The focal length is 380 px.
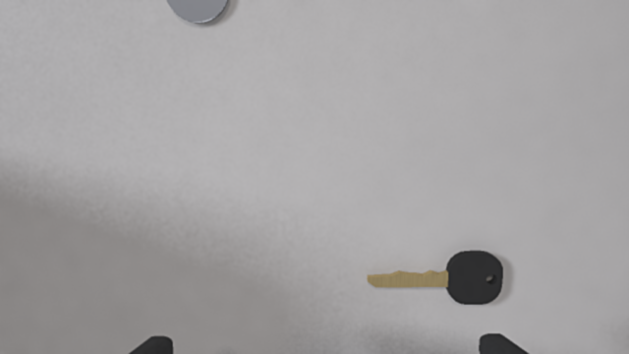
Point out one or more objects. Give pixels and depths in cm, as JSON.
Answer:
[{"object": "key", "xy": [455, 278], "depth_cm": 14.1}]

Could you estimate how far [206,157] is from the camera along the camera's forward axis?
0.446 ft

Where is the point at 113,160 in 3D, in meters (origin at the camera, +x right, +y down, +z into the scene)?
(-0.071, -0.006, 0.136)

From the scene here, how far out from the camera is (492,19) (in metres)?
0.128

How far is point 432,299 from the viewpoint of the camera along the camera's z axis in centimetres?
14.6

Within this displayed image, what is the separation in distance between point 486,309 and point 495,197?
44mm

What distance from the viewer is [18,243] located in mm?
141

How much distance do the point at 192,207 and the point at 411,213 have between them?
0.262 feet

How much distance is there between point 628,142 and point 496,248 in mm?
59

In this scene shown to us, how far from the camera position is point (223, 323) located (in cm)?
14.7

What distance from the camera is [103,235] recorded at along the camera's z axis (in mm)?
141

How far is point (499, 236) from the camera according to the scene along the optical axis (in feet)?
0.464

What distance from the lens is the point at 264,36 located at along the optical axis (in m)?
0.129

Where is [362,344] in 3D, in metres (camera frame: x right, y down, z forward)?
(0.019, 0.065, 0.149)
